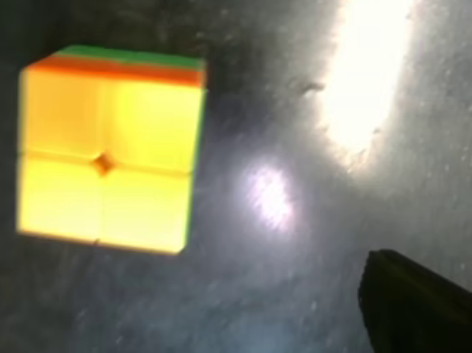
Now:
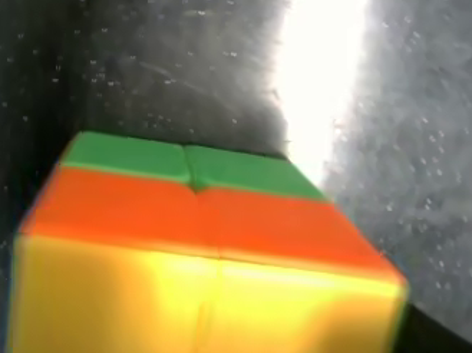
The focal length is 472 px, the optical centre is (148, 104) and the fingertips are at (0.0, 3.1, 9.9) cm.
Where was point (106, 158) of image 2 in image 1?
[83, 52]
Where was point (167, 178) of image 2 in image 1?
[113, 59]
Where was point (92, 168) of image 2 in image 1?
[72, 55]
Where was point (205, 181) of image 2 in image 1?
[133, 61]
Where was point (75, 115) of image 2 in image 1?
[67, 30]
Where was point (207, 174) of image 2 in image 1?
[137, 59]
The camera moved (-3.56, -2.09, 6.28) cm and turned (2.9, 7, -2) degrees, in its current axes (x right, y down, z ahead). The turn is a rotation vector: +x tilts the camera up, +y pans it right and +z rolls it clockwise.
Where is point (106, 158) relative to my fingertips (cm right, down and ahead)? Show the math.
In image 1: (83, 52)
Lens distortion: small
With the camera's turn undone = (83, 52) rotated by (-2.9, -7, 2) degrees = (25, 72)
Disparity in y = 72 - 158 = -86 px
Pixels from centre = 72 - 104 = -32 px
Depth = (focal length * move down - pixels from centre * move ahead) / disparity = (472 * (-2.09) - (-32) * 6.28) / (-86) = (-986.48 - (-200.96)) / (-86) = -785.52 / (-86) = 9.1 cm
Right of the camera = (x - centre x) * depth / focal length = (106 - 148) * 9.1 / 472 = -0.8 cm
Down from the camera = (y - centre y) * depth / focal length = (158 - 104) * 9.1 / 472 = 1.0 cm
Offset = (right, down, depth) - fingertips = (-0.8, 1.0, 9.1) - (0.0, 3.1, 9.9) = (-0.8, -2.1, -0.8) cm
Would the fingertips close on that exact spot? no
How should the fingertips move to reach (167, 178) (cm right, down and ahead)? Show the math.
In image 1: (113, 59)
Lens distortion: small
With the camera's turn undone = (113, 59) rotated by (-2.9, -7, 2) degrees = (56, 80)
Disparity in x = 56 - 167 = -111 px
Pixels from centre = 56 - 148 = -92 px
Depth = (focal length * move right - pixels from centre * move ahead) / disparity = (472 * (-3.56) - (-92) * 6.28) / (-111) = (-1680.32 - (-577.76)) / (-111) = -1102.56 / (-111) = 9.9 cm
Right of the camera = (x - centre x) * depth / focal length = (167 - 148) * 9.9 / 472 = 0.4 cm
Down from the camera = (y - centre y) * depth / focal length = (178 - 104) * 9.9 / 472 = 1.6 cm
Offset = (right, down, depth) - fingertips = (0.4, 1.6, 9.9) - (0.0, 3.1, 9.9) = (0.4, -1.5, 0.0) cm
Would the fingertips close on that exact spot? maybe
